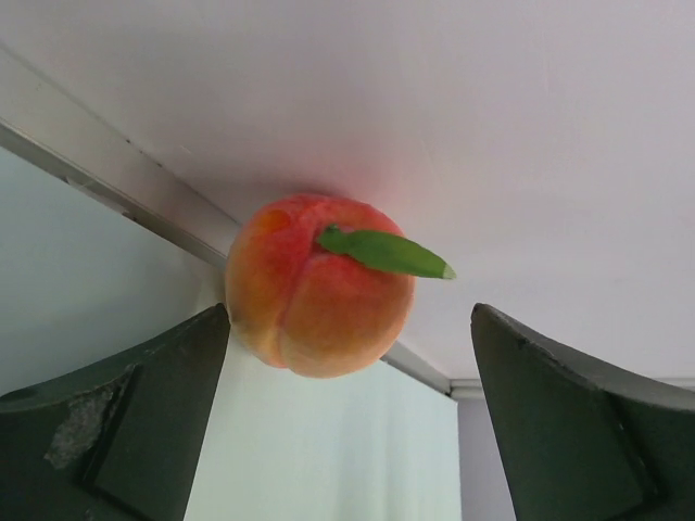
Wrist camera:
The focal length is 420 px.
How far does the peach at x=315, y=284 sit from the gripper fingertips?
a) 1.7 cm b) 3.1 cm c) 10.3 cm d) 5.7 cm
a)
